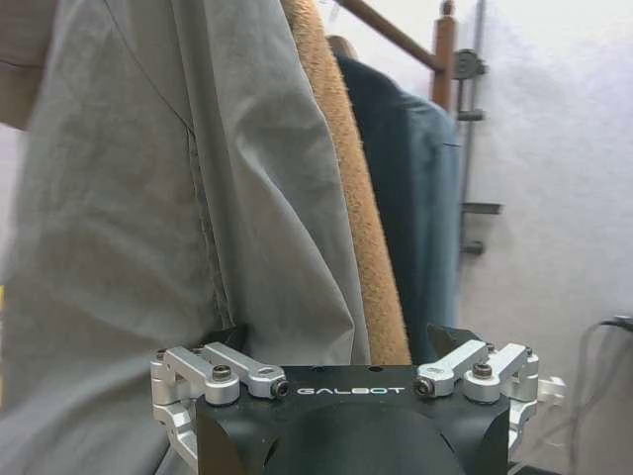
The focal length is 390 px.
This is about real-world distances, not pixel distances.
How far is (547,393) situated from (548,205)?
0.754 m

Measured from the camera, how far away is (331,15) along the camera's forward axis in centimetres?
173.2

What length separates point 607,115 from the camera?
145.3cm

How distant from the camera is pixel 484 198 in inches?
64.13

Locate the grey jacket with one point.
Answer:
(179, 198)

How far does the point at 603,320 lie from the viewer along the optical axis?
57.76 inches

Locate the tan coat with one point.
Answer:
(365, 216)

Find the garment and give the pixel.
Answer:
[425, 198]

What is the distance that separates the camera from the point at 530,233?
1574mm

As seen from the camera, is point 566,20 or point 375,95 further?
point 566,20

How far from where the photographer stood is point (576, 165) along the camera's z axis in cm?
150.0

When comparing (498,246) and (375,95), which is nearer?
(375,95)

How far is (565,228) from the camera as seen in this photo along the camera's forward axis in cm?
152.8

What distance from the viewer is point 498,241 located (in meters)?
1.619

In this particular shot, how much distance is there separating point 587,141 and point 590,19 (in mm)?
451

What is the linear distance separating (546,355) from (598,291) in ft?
1.053

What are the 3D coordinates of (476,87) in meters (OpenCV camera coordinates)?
(0.652, -0.647, 1.608)

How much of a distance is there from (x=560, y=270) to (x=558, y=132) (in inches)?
21.54

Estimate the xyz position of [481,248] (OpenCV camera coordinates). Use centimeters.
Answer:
(67.3, 2.4, 161.7)
